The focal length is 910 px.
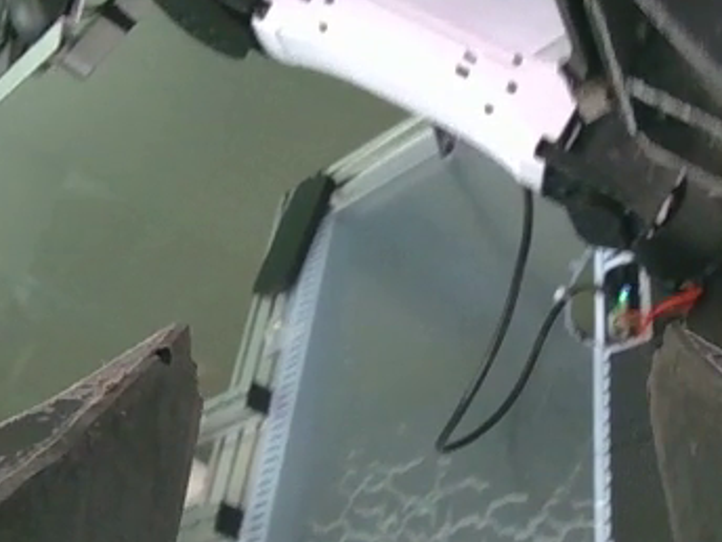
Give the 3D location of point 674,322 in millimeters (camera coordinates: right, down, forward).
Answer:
(196, 32, 552)

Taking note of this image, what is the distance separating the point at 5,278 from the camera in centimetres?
176.3

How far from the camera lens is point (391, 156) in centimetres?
96.5

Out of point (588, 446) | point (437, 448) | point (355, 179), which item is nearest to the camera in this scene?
point (588, 446)

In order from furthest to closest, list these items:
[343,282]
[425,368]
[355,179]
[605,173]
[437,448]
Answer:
[355,179]
[343,282]
[425,368]
[437,448]
[605,173]

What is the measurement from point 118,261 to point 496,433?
4.031 feet

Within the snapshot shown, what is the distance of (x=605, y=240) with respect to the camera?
1.711 feet

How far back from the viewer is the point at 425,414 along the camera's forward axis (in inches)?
27.71

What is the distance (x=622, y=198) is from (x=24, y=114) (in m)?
1.227

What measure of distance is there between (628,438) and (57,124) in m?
1.207

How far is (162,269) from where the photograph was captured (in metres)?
1.733

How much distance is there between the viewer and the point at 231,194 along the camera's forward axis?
1.602m

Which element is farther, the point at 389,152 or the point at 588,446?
the point at 389,152

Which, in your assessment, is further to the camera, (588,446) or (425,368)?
(425,368)

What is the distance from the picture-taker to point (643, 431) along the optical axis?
21.13 inches

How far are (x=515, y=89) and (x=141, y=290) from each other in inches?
54.49

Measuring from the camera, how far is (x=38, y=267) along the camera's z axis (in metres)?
1.737

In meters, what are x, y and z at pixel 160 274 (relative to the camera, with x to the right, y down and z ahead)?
(-0.372, 0.005, 1.739)

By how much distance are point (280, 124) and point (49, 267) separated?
57.4 cm

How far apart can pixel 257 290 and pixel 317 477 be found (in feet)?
0.998

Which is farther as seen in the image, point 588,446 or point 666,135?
point 588,446

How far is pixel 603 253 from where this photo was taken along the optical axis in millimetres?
644

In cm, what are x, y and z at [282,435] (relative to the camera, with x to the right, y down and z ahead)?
(-7.0, 15.0, 84.4)
